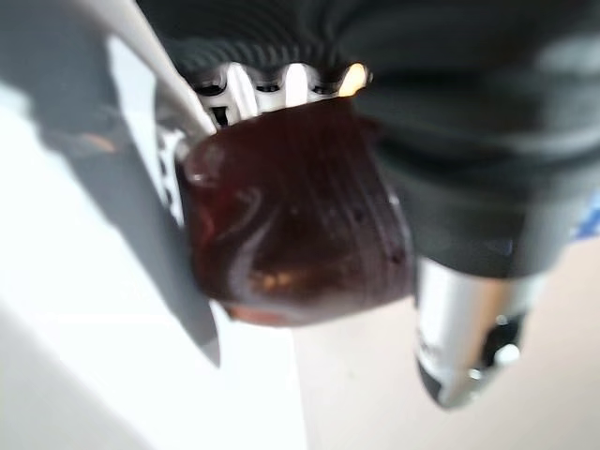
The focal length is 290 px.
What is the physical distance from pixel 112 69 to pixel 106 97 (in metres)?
0.013

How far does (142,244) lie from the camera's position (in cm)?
8.0

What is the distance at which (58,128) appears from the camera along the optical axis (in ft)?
0.192

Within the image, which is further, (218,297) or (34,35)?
(218,297)

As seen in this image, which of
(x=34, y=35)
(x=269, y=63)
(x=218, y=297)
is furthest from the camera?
(x=218, y=297)

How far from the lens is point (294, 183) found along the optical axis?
97 mm

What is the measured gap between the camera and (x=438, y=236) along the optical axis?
0.060m

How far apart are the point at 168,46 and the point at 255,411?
0.160 meters

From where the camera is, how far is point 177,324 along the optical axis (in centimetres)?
9.1

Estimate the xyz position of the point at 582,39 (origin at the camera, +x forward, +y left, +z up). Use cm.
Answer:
(3.5, -3.4, 2.5)

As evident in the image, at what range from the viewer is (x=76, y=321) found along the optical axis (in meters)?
0.054

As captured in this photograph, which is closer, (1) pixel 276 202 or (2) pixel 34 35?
(2) pixel 34 35

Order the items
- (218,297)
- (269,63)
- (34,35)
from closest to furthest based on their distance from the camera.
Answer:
(34,35) < (269,63) < (218,297)

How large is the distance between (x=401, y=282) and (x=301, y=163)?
0.055m

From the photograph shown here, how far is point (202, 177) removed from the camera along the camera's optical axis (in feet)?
0.328

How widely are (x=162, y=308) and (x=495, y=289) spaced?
84 mm

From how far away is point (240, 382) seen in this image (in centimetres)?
13.8

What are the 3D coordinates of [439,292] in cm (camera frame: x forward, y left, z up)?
(6.7, -3.0, -1.2)

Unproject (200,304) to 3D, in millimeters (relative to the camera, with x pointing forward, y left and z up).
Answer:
(110, 40, -24)

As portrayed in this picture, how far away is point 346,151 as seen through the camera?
0.097 metres

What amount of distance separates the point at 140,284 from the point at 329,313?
6.4 cm

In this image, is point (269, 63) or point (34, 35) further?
point (269, 63)

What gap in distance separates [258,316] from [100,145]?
0.241ft
